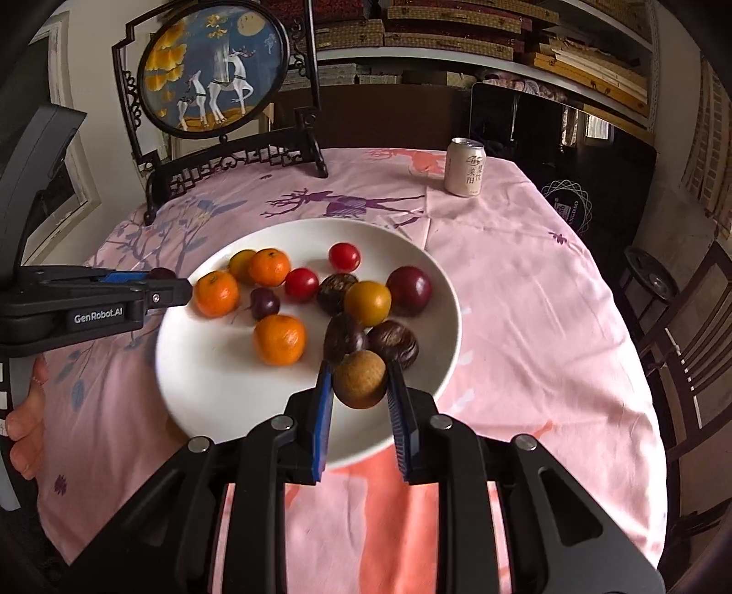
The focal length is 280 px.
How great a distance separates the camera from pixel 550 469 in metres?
0.049

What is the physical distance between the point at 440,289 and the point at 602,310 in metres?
0.197

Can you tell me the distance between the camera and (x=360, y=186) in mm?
444

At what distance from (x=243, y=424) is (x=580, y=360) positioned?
0.280m

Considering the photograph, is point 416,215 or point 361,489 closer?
point 361,489

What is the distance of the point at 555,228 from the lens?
0.328 m

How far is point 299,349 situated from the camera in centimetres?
19.4

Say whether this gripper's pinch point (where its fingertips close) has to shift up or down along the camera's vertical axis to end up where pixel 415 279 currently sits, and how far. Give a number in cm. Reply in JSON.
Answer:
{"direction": "up", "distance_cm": 5.1}

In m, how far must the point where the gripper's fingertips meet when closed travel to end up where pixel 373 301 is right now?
0.082

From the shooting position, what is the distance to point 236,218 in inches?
14.80

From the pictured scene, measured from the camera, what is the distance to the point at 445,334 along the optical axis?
0.199m

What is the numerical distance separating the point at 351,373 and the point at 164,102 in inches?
23.35

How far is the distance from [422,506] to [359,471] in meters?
0.047

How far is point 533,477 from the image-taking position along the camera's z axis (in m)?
0.048

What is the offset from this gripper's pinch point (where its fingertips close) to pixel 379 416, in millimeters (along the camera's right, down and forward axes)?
(11, 41, 43)

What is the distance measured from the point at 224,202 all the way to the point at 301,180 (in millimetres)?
144

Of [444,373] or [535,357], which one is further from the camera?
[535,357]

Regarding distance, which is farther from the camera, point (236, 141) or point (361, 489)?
point (236, 141)

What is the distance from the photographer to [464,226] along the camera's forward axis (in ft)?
1.087

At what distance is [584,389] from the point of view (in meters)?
0.170

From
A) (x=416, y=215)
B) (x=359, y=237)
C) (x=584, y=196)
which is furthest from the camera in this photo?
(x=584, y=196)

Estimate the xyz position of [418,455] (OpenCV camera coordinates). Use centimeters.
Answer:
(1.5, 4.3, 6.7)

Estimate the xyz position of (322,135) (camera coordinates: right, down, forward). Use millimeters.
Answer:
(-172, -701, 1063)

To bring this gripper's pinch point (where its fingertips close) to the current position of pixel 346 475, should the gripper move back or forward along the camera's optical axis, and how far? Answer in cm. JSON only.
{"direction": "forward", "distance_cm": 2.6}

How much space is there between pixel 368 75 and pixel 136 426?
132.1 centimetres

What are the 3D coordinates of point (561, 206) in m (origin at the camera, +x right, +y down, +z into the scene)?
(0.848, -0.391, 0.933)

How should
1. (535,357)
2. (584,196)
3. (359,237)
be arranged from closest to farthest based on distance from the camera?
(535,357) → (359,237) → (584,196)
